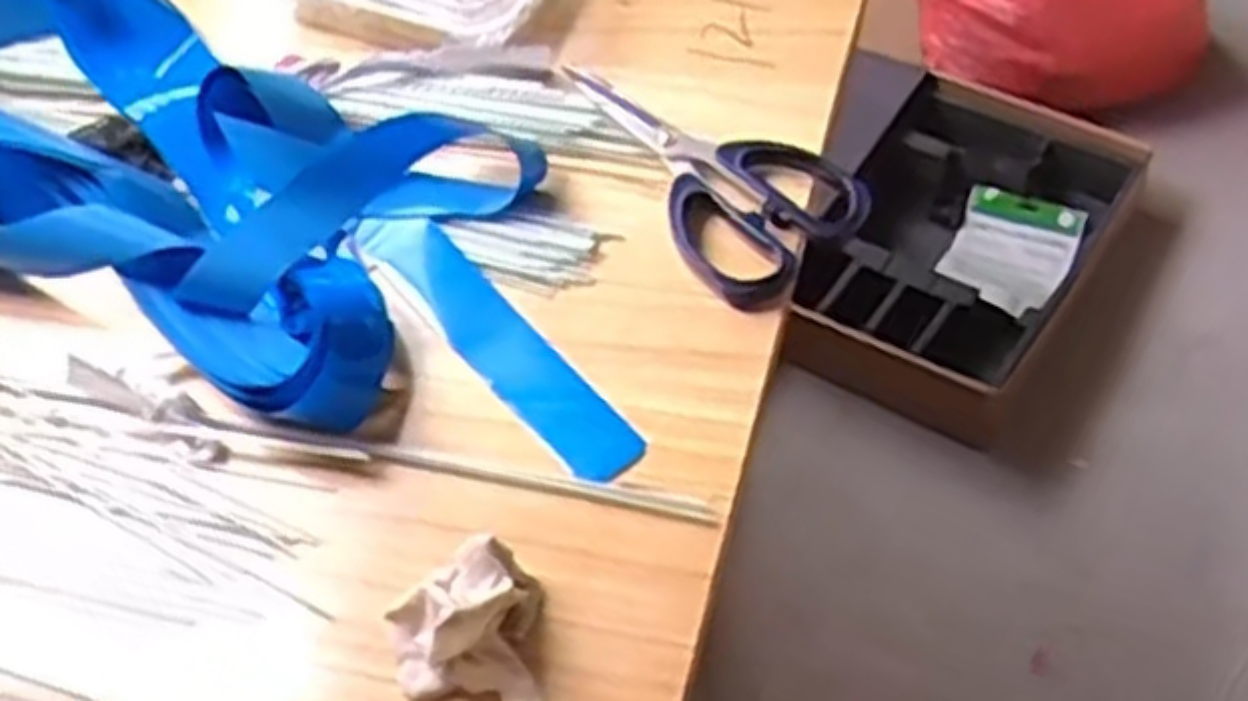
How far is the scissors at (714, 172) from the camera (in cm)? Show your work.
Edge pixels: (562, 78), (861, 182)
True span across the line of sight ≈ 16.6 cm
Apparent span = √((861 − 562)² + (182 − 78)²) = 317 px
Focal length ≈ 1280 px
Distance = focal length × true span / apparent span = 1280 × 16.6 / 317 = 67.0 cm
